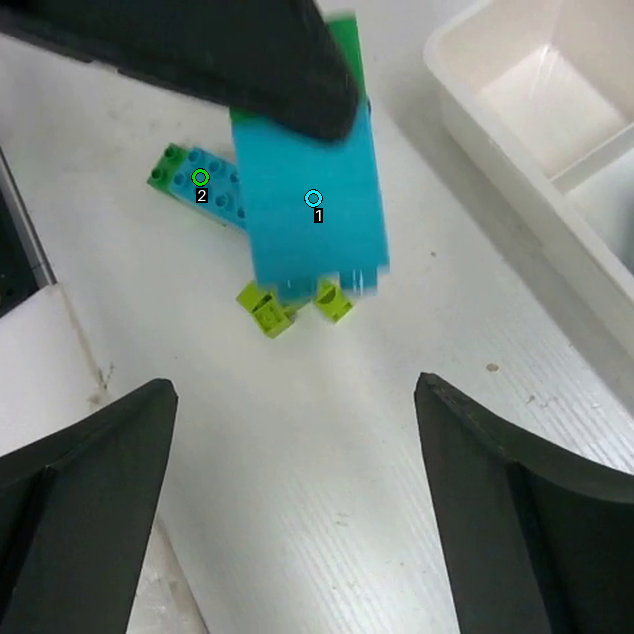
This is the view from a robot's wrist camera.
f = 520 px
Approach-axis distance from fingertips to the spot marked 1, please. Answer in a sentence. The gripper's remaining advance to be level with the spot marked 1 is 1.5 centimeters.
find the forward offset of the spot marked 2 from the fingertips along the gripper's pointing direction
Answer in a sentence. Only counting the approach direction, the spot marked 2 is forward of the fingertip plane by 18.1 centimeters.
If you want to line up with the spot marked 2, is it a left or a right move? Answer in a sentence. Relative to my fingers, the spot marked 2 is on my left.
